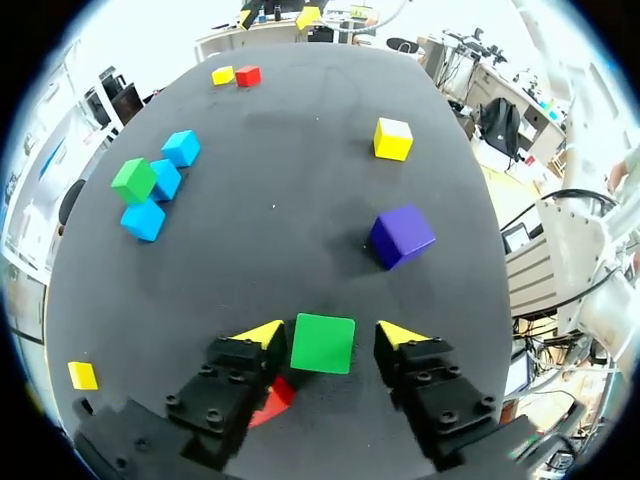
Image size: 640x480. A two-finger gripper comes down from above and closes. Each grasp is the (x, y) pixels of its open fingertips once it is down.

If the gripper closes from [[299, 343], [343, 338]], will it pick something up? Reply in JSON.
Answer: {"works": false, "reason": "too_narrow"}

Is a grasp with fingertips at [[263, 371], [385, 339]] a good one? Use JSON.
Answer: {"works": false, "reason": "blocked"}

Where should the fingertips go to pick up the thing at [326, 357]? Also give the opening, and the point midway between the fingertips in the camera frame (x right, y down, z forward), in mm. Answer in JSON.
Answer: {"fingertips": [[279, 338], [364, 344]], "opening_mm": 52, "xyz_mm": [-5, 59, 118]}

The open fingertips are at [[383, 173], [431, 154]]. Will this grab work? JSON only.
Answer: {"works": false, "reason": "slips"}

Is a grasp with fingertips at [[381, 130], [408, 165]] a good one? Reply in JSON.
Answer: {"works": true}

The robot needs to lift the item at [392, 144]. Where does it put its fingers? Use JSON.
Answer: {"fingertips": [[364, 142], [413, 150]]}

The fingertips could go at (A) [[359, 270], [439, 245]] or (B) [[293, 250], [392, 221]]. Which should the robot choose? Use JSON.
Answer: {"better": "A", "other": "finger_hits_object"}

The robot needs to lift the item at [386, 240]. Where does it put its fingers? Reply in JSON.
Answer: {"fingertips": [[373, 202], [420, 288]]}

